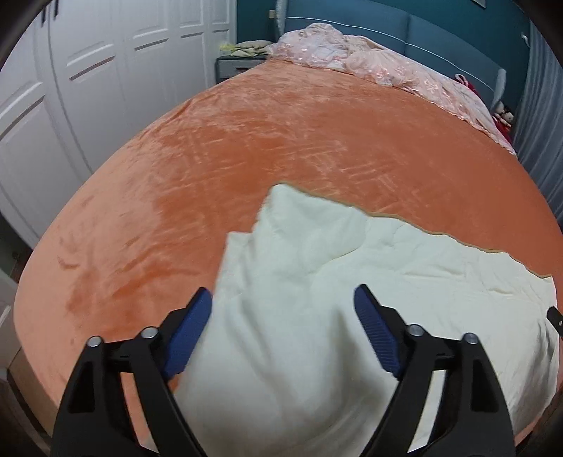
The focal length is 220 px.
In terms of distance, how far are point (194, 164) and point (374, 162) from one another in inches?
11.97

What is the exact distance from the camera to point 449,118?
2.319 feet

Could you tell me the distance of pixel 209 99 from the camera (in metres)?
0.495

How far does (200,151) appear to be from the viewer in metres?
0.330

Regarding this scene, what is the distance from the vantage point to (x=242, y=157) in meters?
0.325

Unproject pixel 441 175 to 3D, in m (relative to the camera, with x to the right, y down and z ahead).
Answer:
(0.344, -0.113, 0.357)

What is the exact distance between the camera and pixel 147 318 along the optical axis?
162 mm

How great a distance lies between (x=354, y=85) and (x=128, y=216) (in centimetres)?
93.5

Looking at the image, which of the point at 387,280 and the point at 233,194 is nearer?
the point at 387,280

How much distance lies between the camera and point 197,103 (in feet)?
1.549

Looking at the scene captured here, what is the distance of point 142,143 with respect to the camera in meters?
0.346

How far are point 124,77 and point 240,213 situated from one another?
3.535ft

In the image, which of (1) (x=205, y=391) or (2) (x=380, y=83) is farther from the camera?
(2) (x=380, y=83)

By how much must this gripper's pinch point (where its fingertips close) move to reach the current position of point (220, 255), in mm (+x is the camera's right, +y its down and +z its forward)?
(-62, -7, 86)

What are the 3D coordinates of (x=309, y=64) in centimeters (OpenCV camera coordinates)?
(15.7, -88.1, 91.1)

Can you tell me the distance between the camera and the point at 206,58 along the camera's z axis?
1.168 meters

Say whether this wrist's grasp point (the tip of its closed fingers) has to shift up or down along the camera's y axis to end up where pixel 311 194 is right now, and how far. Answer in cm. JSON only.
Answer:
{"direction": "up", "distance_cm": 7.9}

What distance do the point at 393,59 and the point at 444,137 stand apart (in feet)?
2.556

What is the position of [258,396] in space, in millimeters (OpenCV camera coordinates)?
(-12, 94, 94)

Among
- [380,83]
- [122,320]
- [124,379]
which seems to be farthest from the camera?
[380,83]

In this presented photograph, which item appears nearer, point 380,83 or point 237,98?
point 237,98

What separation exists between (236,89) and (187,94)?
3.042 feet

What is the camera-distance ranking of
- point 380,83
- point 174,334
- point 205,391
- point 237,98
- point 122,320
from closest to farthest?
point 174,334
point 205,391
point 122,320
point 237,98
point 380,83

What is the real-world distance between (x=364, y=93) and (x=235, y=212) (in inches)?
29.21

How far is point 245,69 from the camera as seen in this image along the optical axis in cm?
128.6

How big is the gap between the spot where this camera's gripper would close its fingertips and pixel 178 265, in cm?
12.7

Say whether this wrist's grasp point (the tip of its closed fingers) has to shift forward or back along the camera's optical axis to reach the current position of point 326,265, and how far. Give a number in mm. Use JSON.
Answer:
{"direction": "forward", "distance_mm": 21}
